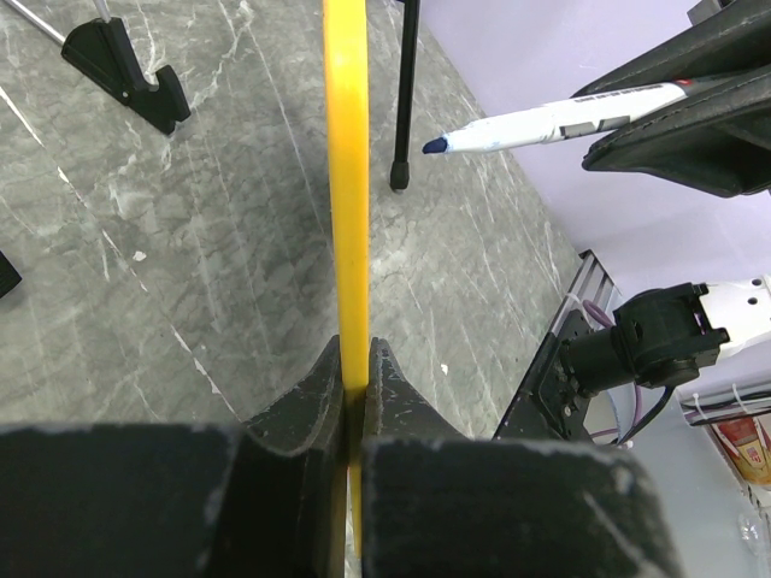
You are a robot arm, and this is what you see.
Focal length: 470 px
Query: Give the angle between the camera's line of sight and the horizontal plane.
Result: about 40 degrees
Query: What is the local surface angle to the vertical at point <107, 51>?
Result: about 0 degrees
